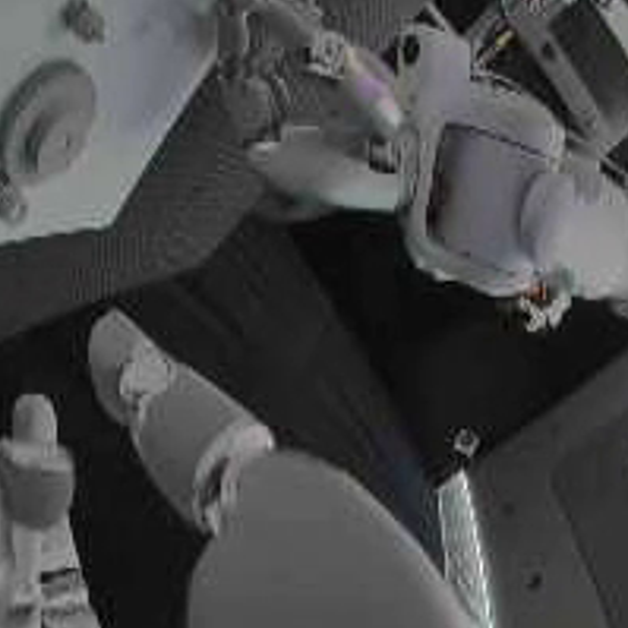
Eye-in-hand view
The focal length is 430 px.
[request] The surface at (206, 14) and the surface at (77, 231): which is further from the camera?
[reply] I'd go with the surface at (77, 231).
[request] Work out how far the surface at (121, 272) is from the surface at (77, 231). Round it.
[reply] I'd say 18 cm.
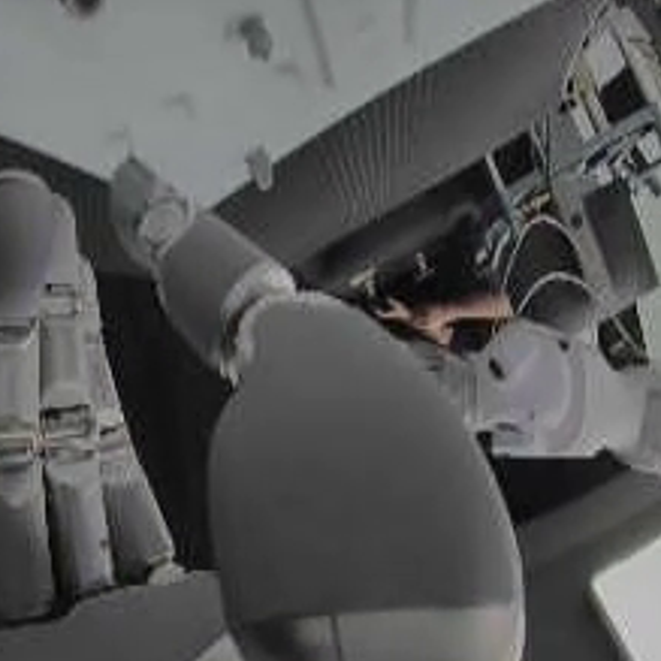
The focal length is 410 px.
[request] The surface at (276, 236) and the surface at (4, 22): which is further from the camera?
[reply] I'd go with the surface at (276, 236).
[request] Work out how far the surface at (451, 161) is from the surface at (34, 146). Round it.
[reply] I'd say 64 cm.
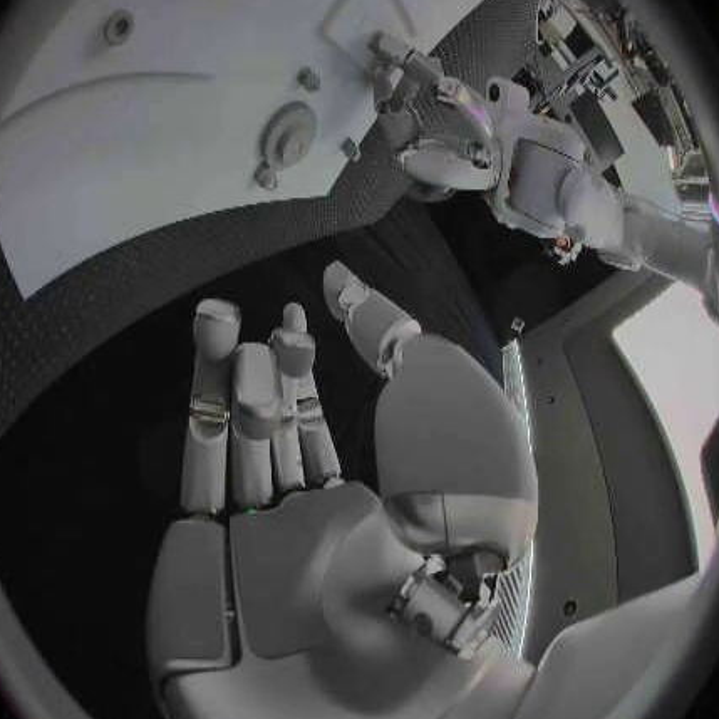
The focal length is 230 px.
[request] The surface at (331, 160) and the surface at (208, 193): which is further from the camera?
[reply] I'd go with the surface at (331, 160).
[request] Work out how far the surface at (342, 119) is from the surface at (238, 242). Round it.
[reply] I'd say 19 cm.
